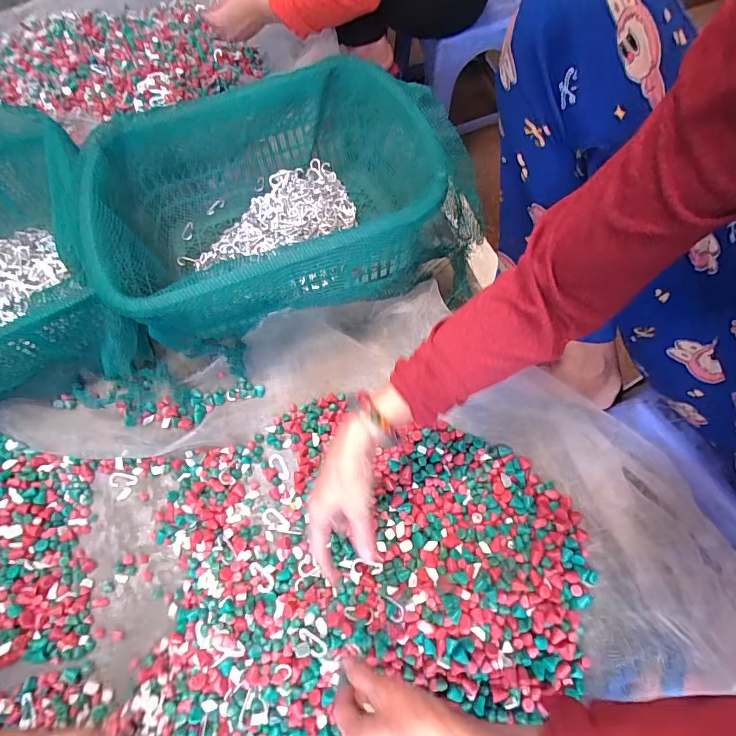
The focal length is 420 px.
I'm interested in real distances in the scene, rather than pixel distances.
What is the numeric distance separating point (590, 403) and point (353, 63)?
0.586 meters

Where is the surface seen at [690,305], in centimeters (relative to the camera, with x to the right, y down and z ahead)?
(27.5, -5.4, 35.6)

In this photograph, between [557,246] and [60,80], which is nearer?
[557,246]

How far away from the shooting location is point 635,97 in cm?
29.2

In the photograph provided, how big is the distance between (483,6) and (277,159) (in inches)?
22.10

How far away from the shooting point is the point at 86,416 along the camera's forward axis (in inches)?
22.19

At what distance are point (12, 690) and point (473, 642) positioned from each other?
0.496 m

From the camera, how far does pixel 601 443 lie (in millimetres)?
497

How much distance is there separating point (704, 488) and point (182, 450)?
0.632 metres

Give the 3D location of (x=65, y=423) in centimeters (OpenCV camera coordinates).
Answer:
(-39.9, 7.3, 55.1)

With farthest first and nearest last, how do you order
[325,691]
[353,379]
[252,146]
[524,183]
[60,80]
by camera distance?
1. [60,80]
2. [252,146]
3. [353,379]
4. [325,691]
5. [524,183]

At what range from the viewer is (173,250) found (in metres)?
0.658

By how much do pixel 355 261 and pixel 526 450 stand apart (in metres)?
0.316

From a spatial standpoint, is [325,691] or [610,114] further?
[325,691]

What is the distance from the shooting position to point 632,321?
40.1 centimetres

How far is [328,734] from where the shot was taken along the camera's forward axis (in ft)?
1.418

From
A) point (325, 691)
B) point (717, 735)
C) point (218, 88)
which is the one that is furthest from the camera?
point (218, 88)

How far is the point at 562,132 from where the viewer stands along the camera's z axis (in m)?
0.320

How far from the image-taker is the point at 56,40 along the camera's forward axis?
72.0 cm

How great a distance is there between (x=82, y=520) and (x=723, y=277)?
2.351 ft

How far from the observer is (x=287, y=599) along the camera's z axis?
46.9 cm

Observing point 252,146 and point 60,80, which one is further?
point 60,80

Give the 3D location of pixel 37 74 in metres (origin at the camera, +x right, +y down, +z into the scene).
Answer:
(-0.562, -0.500, 0.710)
